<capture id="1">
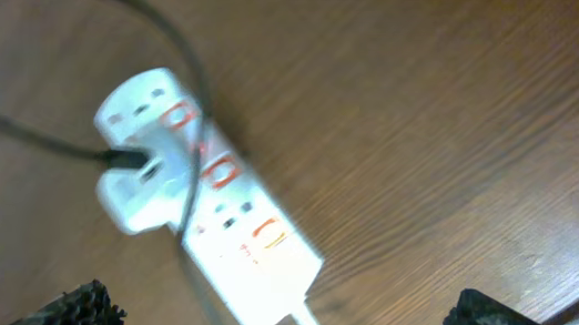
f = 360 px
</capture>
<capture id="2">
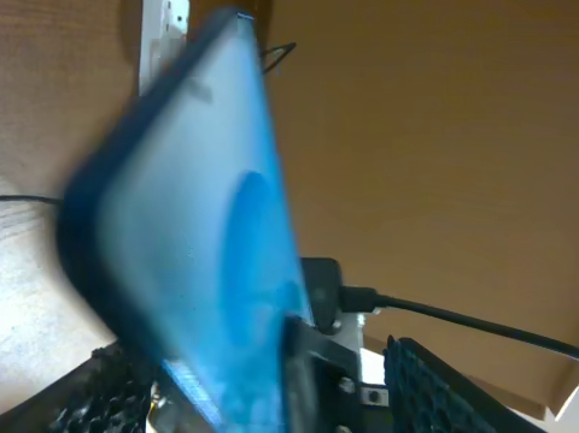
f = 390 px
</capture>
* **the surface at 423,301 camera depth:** 84.0 centimetres
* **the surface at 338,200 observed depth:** 83.7 centimetres
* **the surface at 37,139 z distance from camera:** 33.6 centimetres
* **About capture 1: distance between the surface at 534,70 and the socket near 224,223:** 22.7 centimetres
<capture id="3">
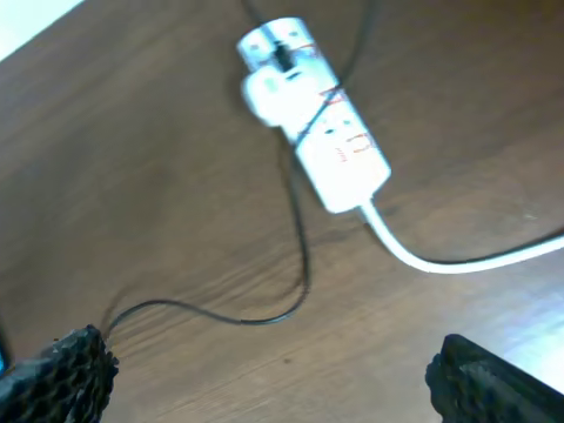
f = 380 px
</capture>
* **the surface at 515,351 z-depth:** 33.5 centimetres
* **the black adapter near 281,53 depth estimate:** 35.2 centimetres
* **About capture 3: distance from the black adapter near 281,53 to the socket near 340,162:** 11.5 centimetres
